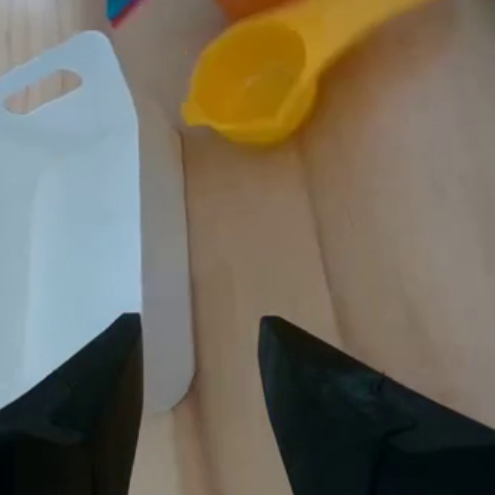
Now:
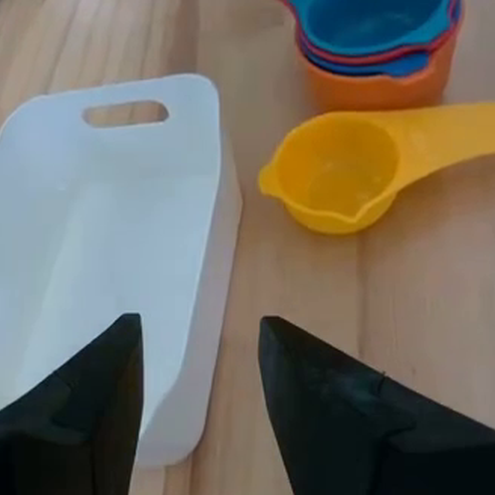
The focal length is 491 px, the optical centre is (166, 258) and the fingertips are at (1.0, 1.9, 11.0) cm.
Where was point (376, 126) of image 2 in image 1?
[278, 22]
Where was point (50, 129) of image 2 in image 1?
out of view
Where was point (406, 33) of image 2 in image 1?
out of view
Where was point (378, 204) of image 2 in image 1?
[297, 100]
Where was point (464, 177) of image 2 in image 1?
[381, 45]
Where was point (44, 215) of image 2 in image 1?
[4, 212]
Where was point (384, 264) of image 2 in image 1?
[324, 160]
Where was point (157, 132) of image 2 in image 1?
[76, 99]
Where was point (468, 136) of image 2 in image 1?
[366, 2]
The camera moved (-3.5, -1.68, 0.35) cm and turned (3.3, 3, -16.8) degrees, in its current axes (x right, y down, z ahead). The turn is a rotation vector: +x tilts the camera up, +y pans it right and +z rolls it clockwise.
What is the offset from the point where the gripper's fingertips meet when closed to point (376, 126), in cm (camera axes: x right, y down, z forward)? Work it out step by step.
In image 1: (278, 22)
Lens distortion: small
Without the rotation = (278, 22) rotated by (-3.3, -3, 16.8) degrees = (306, 95)
Disparity in x = 306 - 376 = -70 px
Pixels from centre = 306 - 166 = 140 px
Depth = (focal length * move right - pixels from centre * move ahead) / disparity = (491 * (-3.5) - 140 * 0.35) / (-70) = (-1718.5 - 49) / (-70) = -1767.5 / (-70) = 25.2 cm
Right of the camera = (x - centre x) * depth / focal length = (376 - 166) * 25.2 / 491 = 10.8 cm
Down from the camera = (y - centre y) * depth / focal length = (126 - 258) * 25.2 / 491 = -6.8 cm
Offset = (right, down, depth) - fingertips = (10.8, -6.8, 25.2) - (1.0, 1.9, 11.0) = (9.8, -8.7, 14.2) cm
Between the fingers? no
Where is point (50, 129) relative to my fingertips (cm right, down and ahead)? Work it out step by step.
In image 1: out of view, so can't triangulate
Estimated depth ~ 30.3 cm
Right of the camera = (x - centre x) * depth / focal length = (50 - 166) * 30.3 / 491 = -7.2 cm
Down from the camera = (y - centre y) * depth / focal length = (129 - 258) * 30.3 / 491 = -8.0 cm
Offset = (right, down, depth) - fingertips = (-7.2, -8.0, 30.3) - (1.0, 1.9, 11.0) = (-8.2, -9.9, 19.3) cm
Between the fingers? no
